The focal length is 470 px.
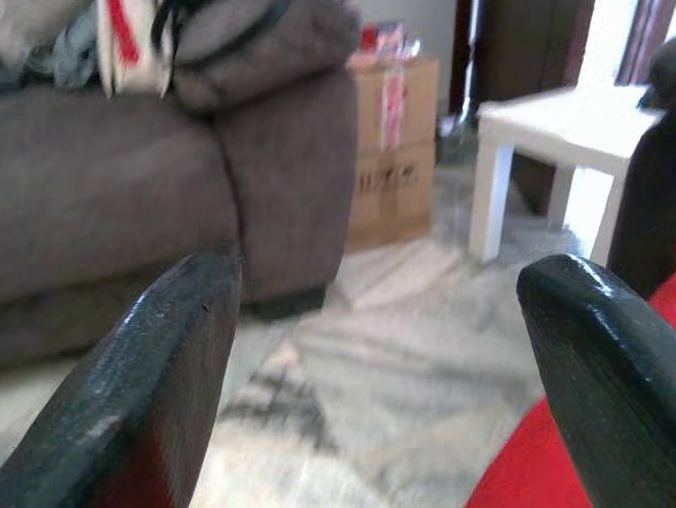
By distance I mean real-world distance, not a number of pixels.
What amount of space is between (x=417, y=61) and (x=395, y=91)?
3.13 inches

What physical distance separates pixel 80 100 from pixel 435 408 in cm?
73.6

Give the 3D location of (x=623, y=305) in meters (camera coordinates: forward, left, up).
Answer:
(0.071, -0.044, -0.008)

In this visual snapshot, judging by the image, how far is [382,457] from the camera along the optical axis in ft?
2.263

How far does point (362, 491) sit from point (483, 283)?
524 millimetres

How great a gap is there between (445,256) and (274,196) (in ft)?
1.611

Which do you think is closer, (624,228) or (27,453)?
(27,453)

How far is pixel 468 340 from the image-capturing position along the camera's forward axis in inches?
34.36

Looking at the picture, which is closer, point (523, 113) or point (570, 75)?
point (523, 113)

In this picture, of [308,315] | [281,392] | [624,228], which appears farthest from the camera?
[308,315]

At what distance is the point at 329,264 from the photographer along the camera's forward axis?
878 millimetres

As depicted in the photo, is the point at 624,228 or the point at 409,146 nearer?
the point at 624,228

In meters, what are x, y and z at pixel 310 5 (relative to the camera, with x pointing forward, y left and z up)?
(0.648, 0.039, 0.349)

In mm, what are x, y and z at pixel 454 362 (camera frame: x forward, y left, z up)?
(831, -206, -191)

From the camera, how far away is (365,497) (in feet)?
2.107

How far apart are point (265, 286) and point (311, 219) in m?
0.149

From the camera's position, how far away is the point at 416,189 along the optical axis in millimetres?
1101

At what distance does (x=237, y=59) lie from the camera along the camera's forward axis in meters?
0.625

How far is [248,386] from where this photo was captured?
81.0 cm

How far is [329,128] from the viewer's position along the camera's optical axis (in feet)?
2.521

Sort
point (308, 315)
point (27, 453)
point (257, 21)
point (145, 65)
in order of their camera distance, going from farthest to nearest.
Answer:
point (308, 315) → point (145, 65) → point (257, 21) → point (27, 453)

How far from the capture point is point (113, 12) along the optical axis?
0.604m

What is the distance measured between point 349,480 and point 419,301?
408 millimetres
